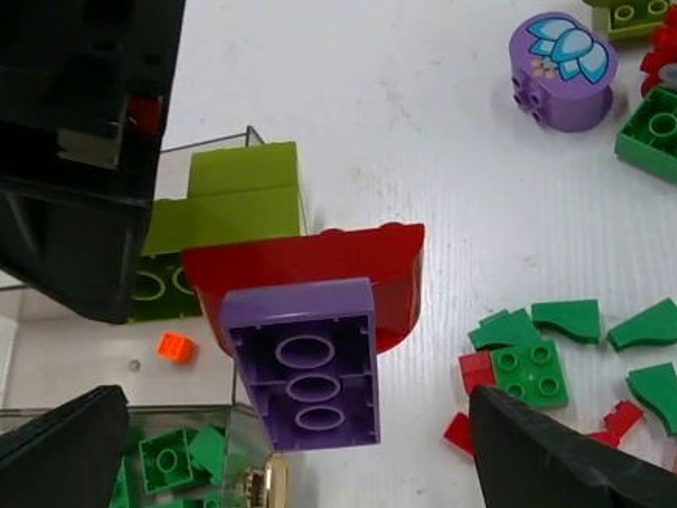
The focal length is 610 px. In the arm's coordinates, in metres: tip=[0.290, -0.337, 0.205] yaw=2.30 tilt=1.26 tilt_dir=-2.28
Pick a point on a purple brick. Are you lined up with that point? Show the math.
Purple brick: pixel (303, 359)
Where the gripper would land, going straight down: (317, 412)
Error right in the picture ≈ 0.005 m, after correcting for the viewing angle (in raw pixels, the point is left of the landing spot)
Error up in the picture ≈ 0.007 m
Picture right, in the arm's axes = (cos(yaw), sin(yaw)) = (cos(2.30), sin(2.30)) = (-0.666, 0.746)
Picture up, in the arm's axes = (-sin(yaw), cos(yaw)) = (-0.746, -0.666)
Move = error right × picture right + error up × picture up = 0.005 × (-0.666, 0.746) + 0.007 × (-0.746, -0.666) = (-0.009, -0.001) m
Goal = tip + move = (0.290, -0.337) + (-0.009, -0.001) = (0.281, -0.338) m
Distance to move = √((-0.009)² + (-0.001)²) = 0.009 m
Lined up (within 0.02 m)? 0.009 < 0.02, so yes
